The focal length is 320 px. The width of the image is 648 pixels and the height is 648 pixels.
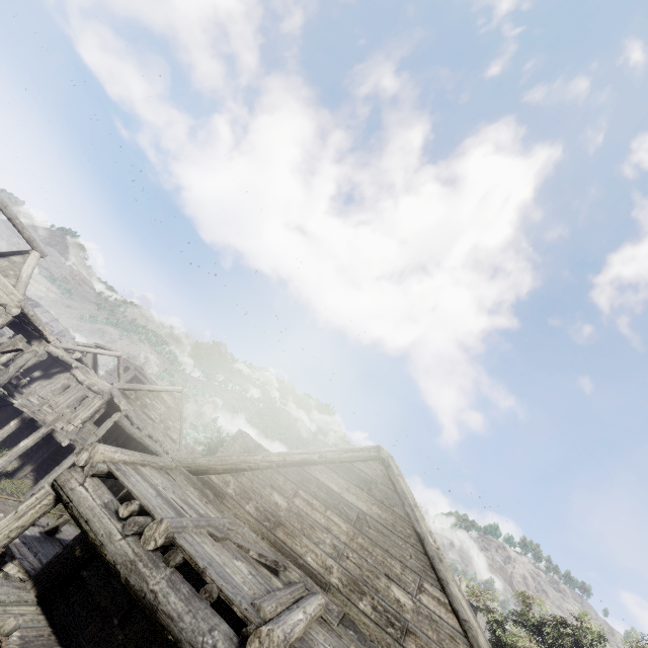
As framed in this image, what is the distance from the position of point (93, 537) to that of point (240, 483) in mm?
3212

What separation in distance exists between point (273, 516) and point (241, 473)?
4.38ft

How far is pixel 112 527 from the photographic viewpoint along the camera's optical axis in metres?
5.10

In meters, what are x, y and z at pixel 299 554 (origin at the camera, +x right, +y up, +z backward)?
(-0.51, -4.74, -6.67)

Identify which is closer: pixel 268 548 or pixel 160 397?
pixel 268 548

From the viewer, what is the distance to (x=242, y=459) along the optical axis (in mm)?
8023

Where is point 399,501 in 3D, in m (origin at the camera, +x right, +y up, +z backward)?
(1.63, -3.84, -7.00)

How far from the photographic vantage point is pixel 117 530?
16.7ft

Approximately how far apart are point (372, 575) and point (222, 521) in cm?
310

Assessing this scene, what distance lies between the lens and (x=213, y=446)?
158 feet

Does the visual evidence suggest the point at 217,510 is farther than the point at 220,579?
Yes

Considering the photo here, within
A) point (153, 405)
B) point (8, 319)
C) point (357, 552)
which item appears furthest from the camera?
point (153, 405)

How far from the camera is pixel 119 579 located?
4.66 metres

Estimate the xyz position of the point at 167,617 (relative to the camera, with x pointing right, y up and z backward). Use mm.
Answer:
(-2035, -3813, -4215)

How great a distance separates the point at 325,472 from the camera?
7.65 metres

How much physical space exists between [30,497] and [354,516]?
19.6ft

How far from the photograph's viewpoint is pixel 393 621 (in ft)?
19.0

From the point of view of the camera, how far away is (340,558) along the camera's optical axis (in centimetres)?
651

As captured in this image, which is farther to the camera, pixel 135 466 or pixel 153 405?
pixel 153 405

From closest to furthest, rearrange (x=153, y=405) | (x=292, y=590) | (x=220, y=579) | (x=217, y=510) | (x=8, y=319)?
(x=220, y=579) → (x=292, y=590) → (x=217, y=510) → (x=8, y=319) → (x=153, y=405)

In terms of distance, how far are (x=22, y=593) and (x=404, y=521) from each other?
7.34m

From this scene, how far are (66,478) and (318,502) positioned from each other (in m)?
4.84

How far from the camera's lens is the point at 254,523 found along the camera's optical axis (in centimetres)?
717
